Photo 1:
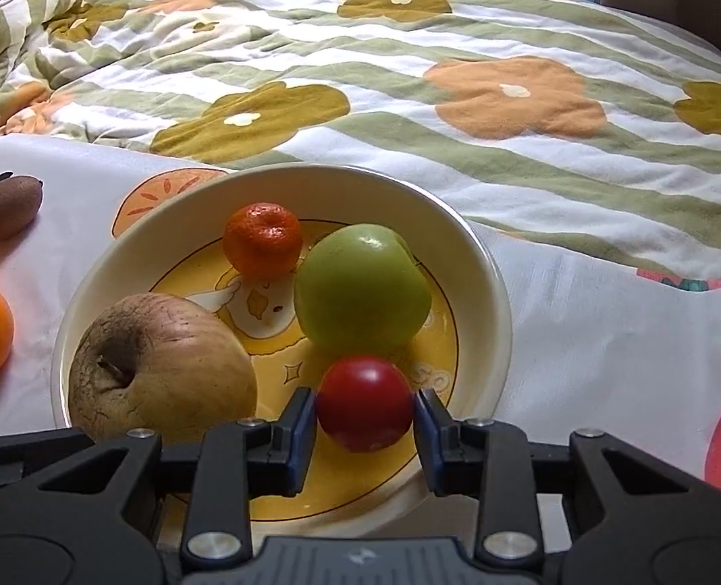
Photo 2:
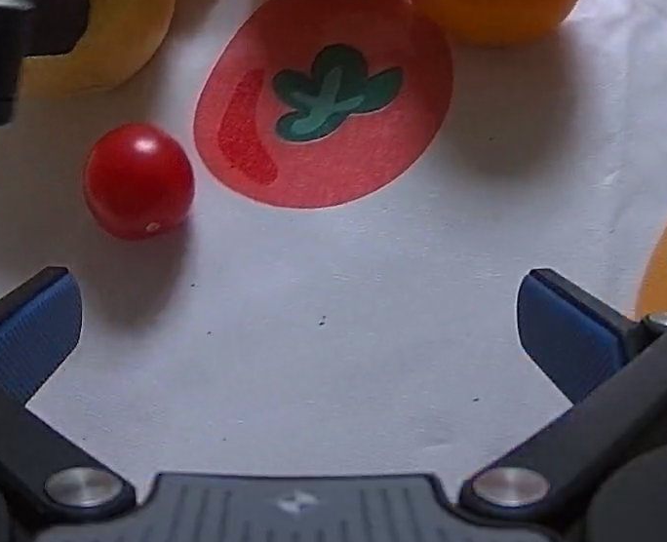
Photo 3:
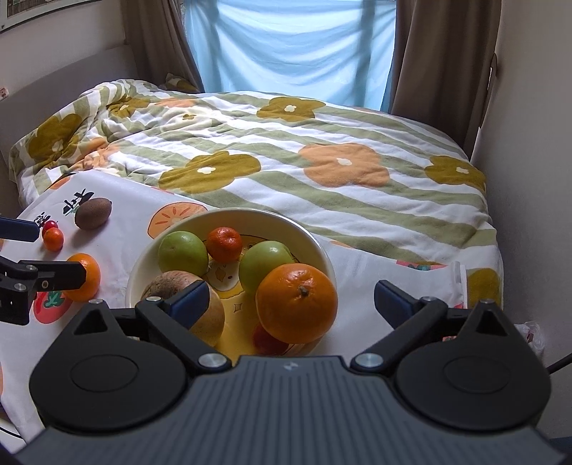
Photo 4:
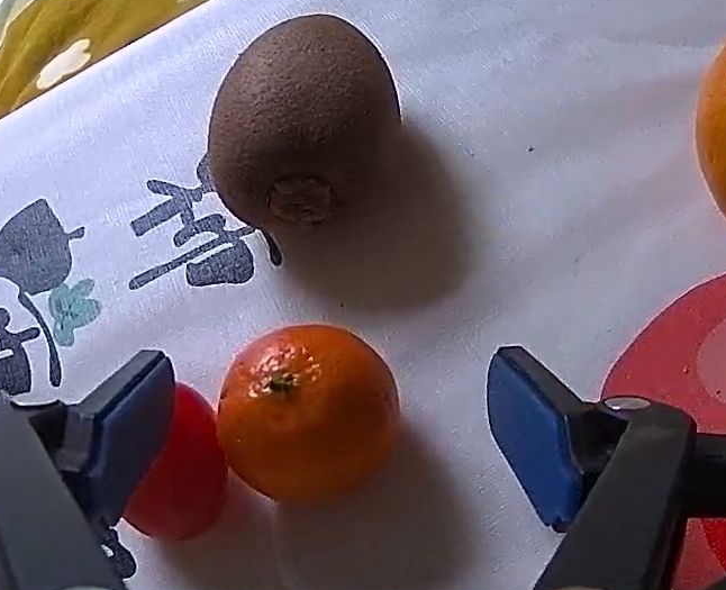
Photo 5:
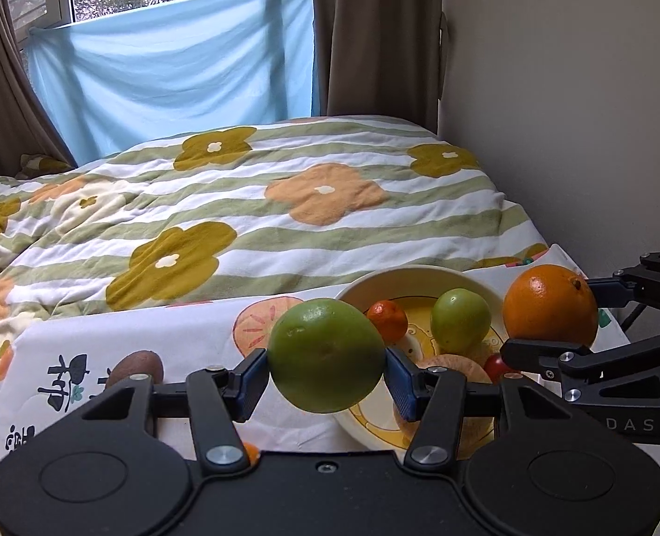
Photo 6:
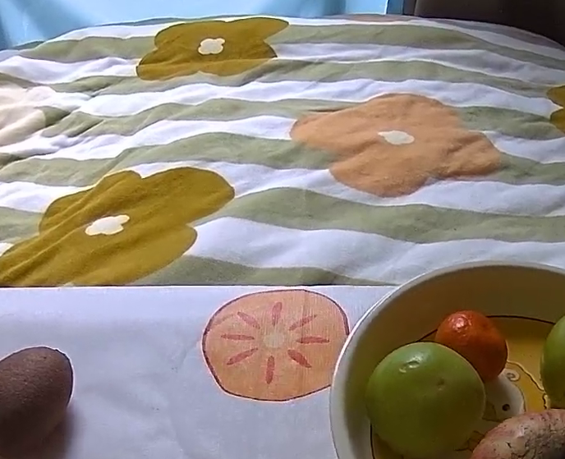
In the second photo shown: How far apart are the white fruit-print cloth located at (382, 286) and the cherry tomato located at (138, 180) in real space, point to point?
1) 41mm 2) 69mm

2) 69mm

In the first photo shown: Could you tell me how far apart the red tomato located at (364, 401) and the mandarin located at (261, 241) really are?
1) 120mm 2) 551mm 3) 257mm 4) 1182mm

1) 120mm

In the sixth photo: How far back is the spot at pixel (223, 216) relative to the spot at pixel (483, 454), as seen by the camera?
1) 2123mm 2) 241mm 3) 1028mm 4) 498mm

4) 498mm

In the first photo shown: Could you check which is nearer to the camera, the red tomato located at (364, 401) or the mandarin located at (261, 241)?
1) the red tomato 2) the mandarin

1) the red tomato

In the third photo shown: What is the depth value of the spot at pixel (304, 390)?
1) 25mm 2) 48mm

2) 48mm

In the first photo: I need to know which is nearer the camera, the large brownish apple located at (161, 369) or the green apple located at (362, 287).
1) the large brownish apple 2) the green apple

1) the large brownish apple

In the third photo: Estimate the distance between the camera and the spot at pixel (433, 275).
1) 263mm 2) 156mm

1) 263mm

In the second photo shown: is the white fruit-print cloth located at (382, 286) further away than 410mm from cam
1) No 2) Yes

1) No

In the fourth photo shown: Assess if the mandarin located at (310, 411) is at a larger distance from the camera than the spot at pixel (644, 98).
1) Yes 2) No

2) No

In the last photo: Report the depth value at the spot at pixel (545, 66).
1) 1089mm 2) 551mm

1) 1089mm

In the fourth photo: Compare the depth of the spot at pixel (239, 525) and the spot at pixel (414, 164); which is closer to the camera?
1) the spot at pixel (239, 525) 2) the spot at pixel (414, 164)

1) the spot at pixel (239, 525)

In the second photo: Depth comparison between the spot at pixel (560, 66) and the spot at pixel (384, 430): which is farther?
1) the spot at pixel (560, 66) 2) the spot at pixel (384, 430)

1) the spot at pixel (560, 66)

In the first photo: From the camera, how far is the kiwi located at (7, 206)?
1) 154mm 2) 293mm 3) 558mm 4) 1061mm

2) 293mm

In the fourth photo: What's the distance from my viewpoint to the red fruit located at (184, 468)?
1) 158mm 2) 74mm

1) 158mm

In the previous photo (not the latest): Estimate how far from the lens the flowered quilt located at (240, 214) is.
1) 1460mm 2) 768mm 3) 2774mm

2) 768mm

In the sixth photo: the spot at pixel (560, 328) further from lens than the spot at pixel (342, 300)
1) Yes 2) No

2) No

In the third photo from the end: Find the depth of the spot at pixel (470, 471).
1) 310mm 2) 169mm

2) 169mm

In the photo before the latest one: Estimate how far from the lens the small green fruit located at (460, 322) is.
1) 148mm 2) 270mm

2) 270mm

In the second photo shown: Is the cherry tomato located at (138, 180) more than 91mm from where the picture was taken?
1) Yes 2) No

1) Yes

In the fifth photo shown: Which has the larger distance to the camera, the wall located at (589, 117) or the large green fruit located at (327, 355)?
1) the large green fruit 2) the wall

2) the wall

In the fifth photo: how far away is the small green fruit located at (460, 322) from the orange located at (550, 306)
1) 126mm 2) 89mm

1) 126mm

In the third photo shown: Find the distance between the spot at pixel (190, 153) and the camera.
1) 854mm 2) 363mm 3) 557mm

1) 854mm

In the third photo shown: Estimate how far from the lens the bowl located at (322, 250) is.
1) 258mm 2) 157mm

1) 258mm

